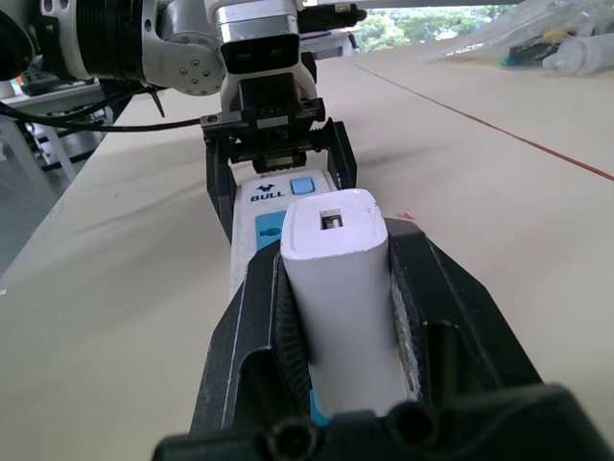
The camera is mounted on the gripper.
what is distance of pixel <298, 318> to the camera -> Its depth is about 7.9cm.
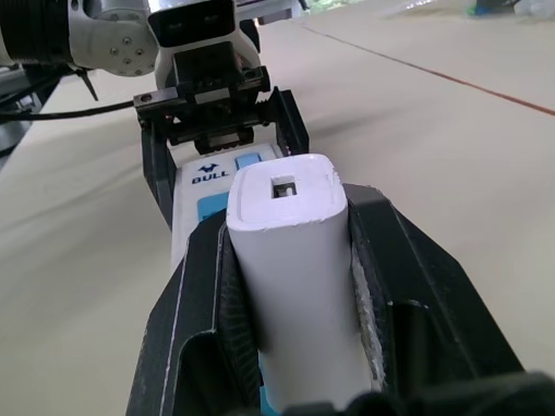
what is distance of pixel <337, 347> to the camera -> Its depth is about 8.3cm.
